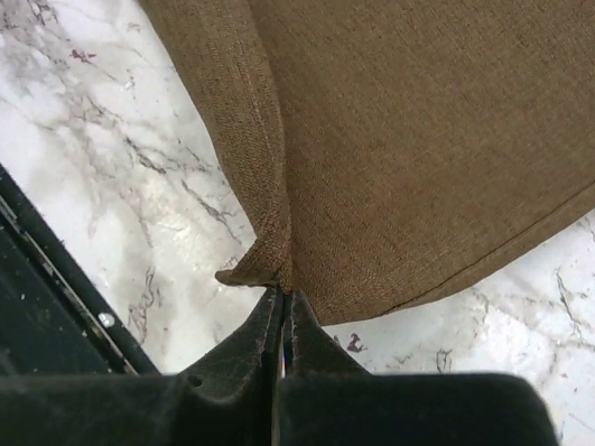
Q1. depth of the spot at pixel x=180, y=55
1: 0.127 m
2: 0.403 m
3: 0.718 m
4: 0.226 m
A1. 4

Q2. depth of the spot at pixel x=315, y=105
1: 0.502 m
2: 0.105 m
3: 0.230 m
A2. 3

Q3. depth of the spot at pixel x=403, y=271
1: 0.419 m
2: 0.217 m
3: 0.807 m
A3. 2

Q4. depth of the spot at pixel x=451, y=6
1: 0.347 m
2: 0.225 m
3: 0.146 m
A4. 2

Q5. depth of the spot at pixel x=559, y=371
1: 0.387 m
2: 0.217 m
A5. 2

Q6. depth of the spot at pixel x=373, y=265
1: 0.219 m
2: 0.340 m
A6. 1

